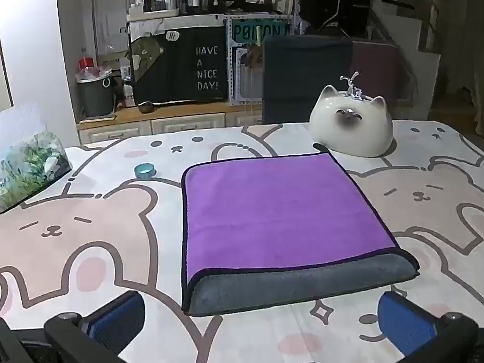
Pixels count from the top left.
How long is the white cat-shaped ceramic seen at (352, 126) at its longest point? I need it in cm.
Approximately 17.5 cm
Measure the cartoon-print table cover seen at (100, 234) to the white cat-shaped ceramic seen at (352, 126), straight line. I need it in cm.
Approximately 49.8 cm
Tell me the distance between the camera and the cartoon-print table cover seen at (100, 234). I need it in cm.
Approximately 48.9 cm
